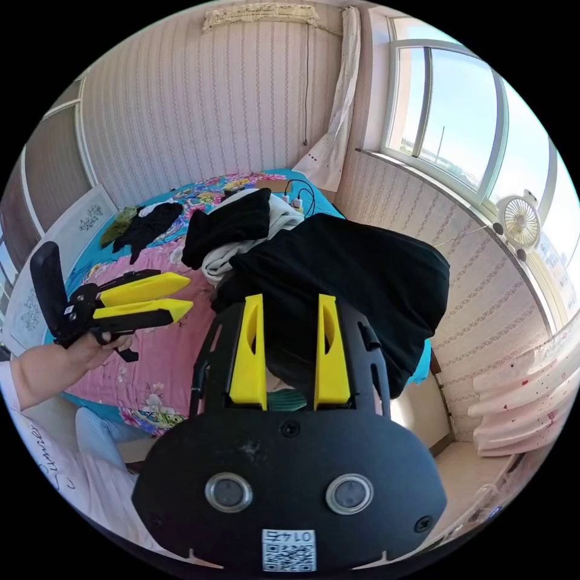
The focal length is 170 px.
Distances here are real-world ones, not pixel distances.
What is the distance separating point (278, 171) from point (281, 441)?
2066 millimetres

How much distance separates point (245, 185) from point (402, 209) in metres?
1.315

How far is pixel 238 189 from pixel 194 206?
38.7 cm

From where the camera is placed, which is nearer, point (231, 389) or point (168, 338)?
point (231, 389)

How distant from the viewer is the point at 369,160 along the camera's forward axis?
3.800 feet

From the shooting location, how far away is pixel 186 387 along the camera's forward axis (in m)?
0.476

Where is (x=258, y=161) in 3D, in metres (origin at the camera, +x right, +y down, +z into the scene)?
(-0.383, -1.486, 1.501)

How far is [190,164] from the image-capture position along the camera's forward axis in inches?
50.66

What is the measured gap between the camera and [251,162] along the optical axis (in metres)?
1.487

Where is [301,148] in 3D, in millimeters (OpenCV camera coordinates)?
(91, -1660, 1473)

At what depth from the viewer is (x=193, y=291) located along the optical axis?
0.678 metres

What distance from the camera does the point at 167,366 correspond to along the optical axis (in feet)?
1.651

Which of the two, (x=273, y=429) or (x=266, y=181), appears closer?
(x=273, y=429)

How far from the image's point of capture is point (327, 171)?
5.258 ft

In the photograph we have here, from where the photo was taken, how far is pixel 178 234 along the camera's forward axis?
36.09 inches

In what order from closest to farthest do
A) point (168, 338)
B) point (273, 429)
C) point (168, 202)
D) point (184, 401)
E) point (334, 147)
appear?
point (273, 429)
point (184, 401)
point (168, 338)
point (168, 202)
point (334, 147)

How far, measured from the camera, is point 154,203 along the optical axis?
1.214m

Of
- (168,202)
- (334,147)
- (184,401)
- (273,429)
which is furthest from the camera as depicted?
(334,147)

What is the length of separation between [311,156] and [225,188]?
98.7 cm

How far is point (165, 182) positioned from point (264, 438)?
232.2 centimetres

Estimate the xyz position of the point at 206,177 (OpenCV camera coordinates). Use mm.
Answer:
(-954, -1316, 1470)

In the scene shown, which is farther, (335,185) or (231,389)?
(335,185)

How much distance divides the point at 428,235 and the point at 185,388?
5.011ft
